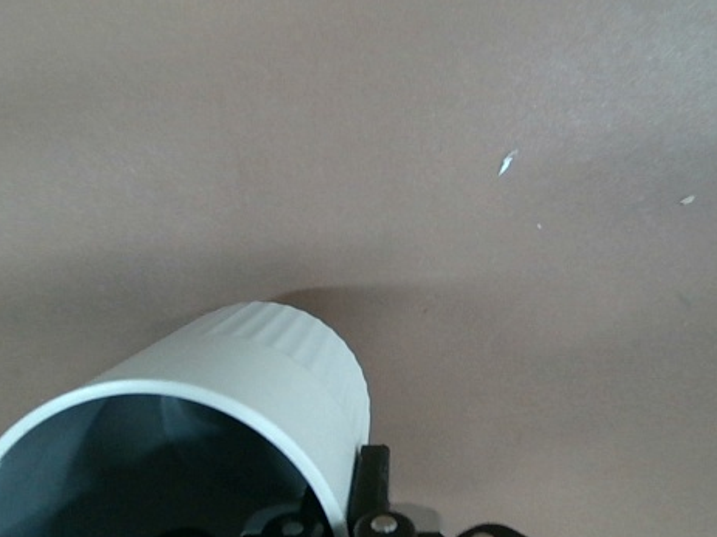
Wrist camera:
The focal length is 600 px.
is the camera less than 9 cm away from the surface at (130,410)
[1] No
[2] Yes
1

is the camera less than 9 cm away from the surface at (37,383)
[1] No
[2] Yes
1

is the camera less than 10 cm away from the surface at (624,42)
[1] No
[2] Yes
1

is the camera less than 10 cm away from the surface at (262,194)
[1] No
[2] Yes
1

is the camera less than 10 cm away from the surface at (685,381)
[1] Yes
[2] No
2

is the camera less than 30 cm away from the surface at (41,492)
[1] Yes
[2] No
1

